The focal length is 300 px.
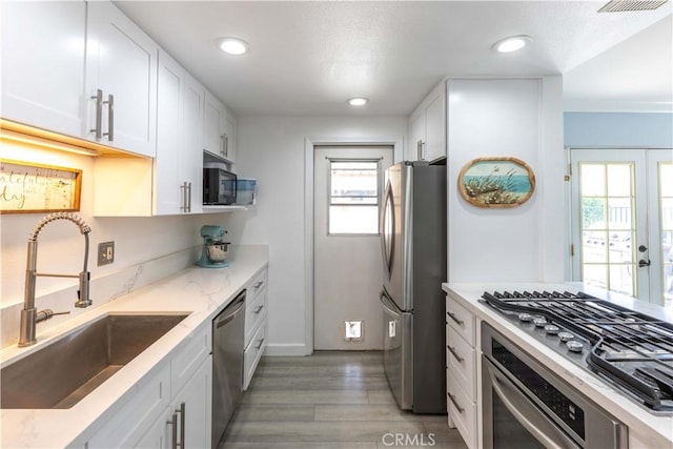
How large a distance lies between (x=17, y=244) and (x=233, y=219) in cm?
184

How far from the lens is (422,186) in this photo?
2.08 m

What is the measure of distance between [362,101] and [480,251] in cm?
152

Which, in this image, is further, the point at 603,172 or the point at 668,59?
the point at 603,172

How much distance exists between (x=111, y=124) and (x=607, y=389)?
1941 mm

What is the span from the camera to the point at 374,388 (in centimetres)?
243

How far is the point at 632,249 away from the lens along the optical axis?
296cm

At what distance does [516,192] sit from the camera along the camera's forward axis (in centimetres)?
206

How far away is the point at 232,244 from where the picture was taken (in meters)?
2.97

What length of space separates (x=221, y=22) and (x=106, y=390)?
5.20 ft

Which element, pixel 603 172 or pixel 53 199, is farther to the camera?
pixel 603 172

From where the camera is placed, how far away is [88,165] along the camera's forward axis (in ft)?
5.00

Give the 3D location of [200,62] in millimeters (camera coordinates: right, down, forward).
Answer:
(-845, -1005, 1867)

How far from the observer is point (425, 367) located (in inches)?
81.4

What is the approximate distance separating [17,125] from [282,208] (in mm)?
2098

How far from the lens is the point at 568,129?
3020 millimetres

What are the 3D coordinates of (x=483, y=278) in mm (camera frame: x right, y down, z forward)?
(1016, 372, 2084)

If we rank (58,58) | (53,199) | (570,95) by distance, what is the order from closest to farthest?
(58,58) → (53,199) → (570,95)

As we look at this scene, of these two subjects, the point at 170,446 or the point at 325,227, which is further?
the point at 325,227

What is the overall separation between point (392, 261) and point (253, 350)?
1.29 metres

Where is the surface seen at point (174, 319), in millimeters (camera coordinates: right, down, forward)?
(-780, 454, 1444)

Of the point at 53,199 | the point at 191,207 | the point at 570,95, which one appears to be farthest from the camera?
the point at 570,95

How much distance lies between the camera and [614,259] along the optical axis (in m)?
2.97
